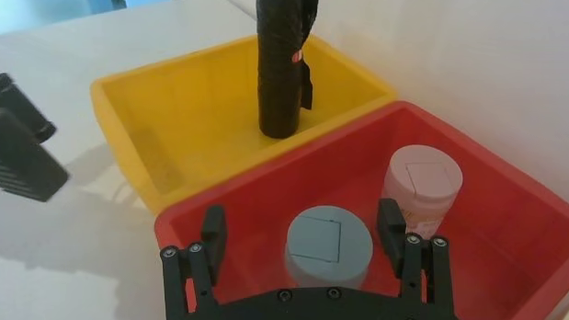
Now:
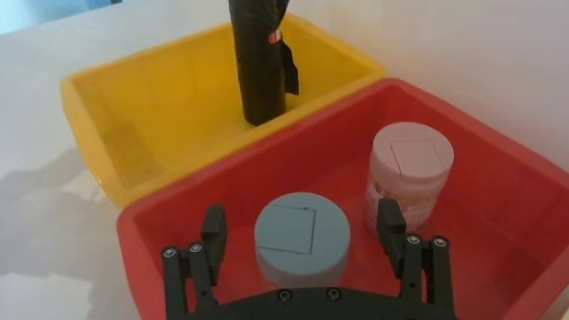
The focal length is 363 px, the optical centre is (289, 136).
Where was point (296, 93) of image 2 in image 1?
[309, 108]
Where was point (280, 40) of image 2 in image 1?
[301, 60]
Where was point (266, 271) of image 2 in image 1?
[295, 276]
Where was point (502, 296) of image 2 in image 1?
[498, 308]
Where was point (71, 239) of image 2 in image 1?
[95, 238]
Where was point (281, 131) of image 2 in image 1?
[303, 147]
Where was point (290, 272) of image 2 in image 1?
[320, 278]
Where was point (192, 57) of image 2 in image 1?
[212, 68]
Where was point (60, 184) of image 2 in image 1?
[82, 184]
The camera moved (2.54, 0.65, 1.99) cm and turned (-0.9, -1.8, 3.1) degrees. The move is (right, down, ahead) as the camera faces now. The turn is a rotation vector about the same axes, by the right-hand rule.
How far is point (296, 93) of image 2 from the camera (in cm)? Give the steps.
In image 1: (309, 108)
Lens distortion: small
With the camera's turn undone = (309, 108) rotated by (0.9, 1.8, -3.1) degrees = (319, 101)
Shift in x = 319 - 296 = 23 px
Pixels from centre = 319 - 289 = 30 px
Depth = (focal length * move right - pixels from centre * move ahead) / shift = (363 * 2.54 - 30 * 1.99) / 23 = (922.02 - 59.7) / 23 = 862.32 / 23 = 37.5 cm
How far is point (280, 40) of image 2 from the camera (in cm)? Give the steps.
In image 1: (301, 60)
Lens distortion: small
With the camera's turn undone = (301, 60) rotated by (0.9, 1.8, -3.1) degrees = (308, 53)
Shift in x = 308 - 280 = 28 px
Pixels from centre = 308 - 289 = 19 px
Depth = (focal length * move right - pixels from centre * move ahead) / shift = (363 * 2.54 - 19 * 1.99) / 28 = (922.02 - 37.81) / 28 = 884.21 / 28 = 31.6 cm
